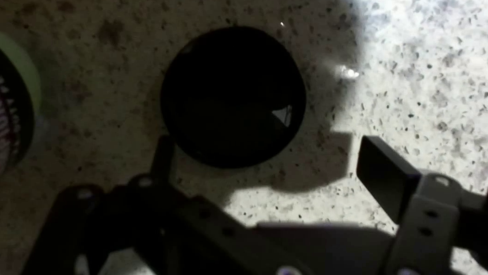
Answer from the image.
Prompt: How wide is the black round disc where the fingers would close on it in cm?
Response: Side to side, the width of the black round disc is about 7.6 cm.

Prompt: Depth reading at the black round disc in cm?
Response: Measured from the camera, the black round disc is 18.2 cm away.

